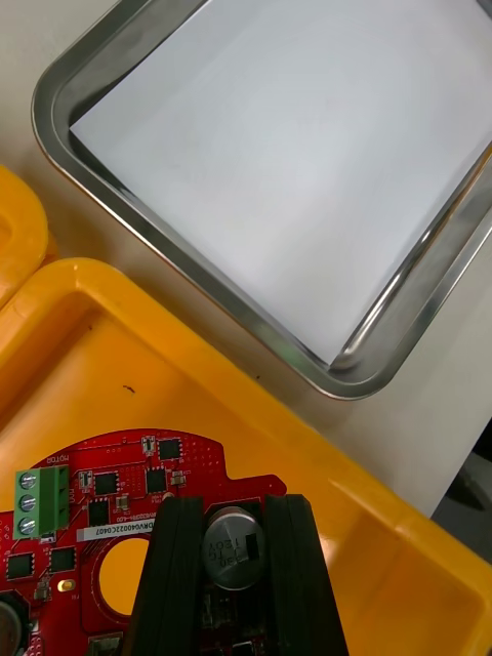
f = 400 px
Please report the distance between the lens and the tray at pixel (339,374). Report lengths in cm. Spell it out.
Twenty-six centimetres.
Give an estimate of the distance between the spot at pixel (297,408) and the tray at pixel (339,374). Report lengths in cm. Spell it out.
Four centimetres.
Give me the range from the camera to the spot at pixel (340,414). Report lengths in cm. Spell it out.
Twenty-seven centimetres.
